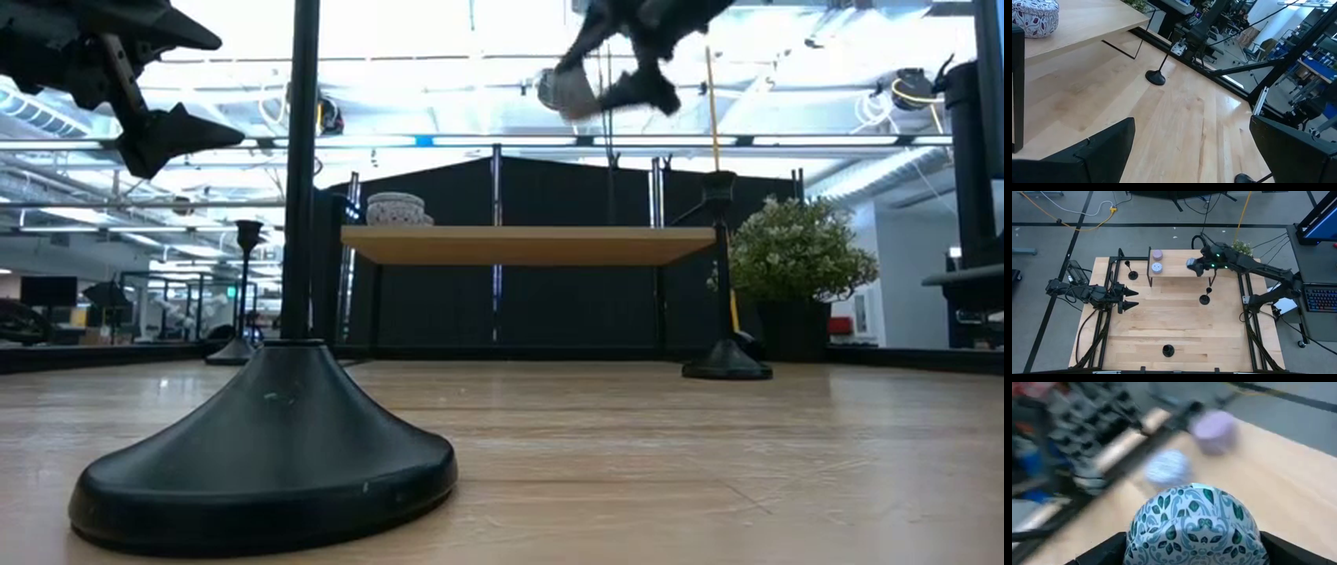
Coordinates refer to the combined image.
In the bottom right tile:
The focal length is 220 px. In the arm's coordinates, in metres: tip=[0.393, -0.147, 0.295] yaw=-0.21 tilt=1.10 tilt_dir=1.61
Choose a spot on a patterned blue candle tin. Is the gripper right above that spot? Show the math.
Patterned blue candle tin: at (1193, 544)
Where the gripper would land: (1190, 539)
Offset right in the image ~ 0.010 m
Offset up in the image ~ -0.018 m
Image right, in the arm's axes = (cos(yaw), sin(yaw)) = (cos(-0.21), sin(-0.21)) = (0.978, -0.208)
Image up, in the arm's axes = (-sin(yaw), cos(yaw)) = (0.208, 0.978)
Move = offset right * image right + offset up * image up = 0.010 * (0.978, -0.208) + (-0.018) * (0.208, 0.978) = (0.006, -0.020) m
Target = tip + move = (0.393, -0.147) + (0.006, -0.020) = (0.399, -0.167) m
Length of the move = sqrt(0.006**2 + (-0.020)**2) = 0.021 m
Lined up (within 0.02 m)? 0.021 >= 0.02, so no
